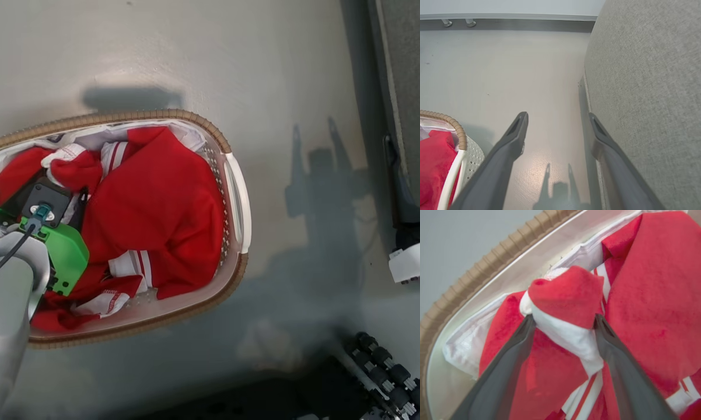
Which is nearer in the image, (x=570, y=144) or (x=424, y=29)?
(x=570, y=144)

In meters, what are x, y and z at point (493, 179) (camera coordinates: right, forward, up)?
(-0.029, 0.060, -0.033)

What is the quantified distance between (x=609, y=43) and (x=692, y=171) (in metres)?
0.173

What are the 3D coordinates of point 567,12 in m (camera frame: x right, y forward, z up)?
(0.024, 0.504, 0.332)

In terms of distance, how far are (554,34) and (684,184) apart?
58.8 centimetres

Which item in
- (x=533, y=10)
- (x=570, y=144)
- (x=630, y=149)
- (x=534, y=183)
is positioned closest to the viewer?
(x=630, y=149)

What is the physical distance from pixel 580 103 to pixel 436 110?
426mm

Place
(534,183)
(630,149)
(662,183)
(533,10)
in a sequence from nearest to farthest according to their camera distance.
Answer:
(662,183) < (630,149) < (534,183) < (533,10)

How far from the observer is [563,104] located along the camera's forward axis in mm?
428

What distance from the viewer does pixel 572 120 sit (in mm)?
407

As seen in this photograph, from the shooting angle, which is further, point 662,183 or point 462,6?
point 462,6

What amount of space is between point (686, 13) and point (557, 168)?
13.45 inches

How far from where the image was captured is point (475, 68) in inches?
18.34

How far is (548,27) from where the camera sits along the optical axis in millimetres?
590

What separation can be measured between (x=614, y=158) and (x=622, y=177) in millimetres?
10

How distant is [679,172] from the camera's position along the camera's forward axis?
0.344 ft

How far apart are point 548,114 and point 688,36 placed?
333mm

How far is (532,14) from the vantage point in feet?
1.656

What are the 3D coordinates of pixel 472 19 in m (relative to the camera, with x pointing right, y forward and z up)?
(-0.354, 0.546, 0.348)

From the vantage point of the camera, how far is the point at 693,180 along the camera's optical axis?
97mm

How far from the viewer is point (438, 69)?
452mm

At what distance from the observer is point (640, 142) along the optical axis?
14.0 cm

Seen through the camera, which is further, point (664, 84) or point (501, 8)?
point (501, 8)
